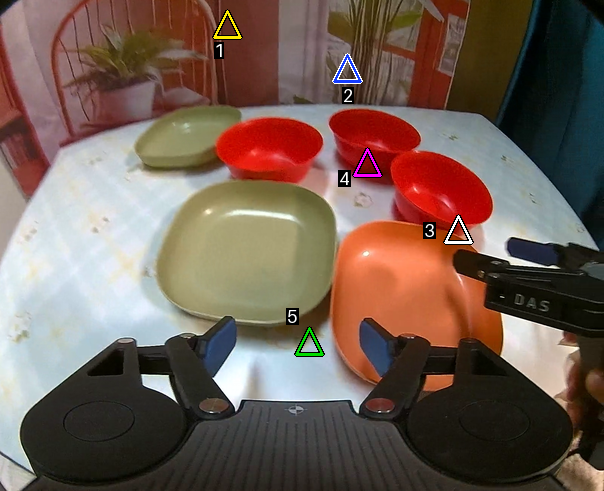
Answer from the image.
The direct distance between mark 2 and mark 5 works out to 0.535 m.
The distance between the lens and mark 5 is 0.214 m.
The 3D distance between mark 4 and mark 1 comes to 0.397 m.
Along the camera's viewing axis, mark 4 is 0.314 m out.
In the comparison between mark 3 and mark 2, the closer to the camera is mark 3.
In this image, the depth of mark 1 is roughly 0.388 m.
